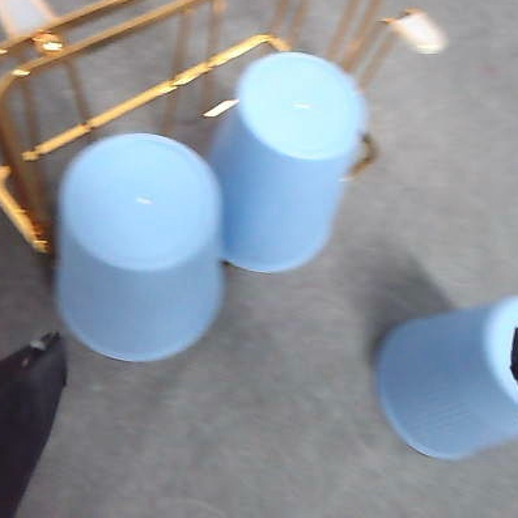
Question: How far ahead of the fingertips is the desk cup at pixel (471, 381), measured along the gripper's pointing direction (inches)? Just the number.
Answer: 5.4

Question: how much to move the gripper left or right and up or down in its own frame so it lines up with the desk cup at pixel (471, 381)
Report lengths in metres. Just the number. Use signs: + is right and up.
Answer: (0.087, -0.112)

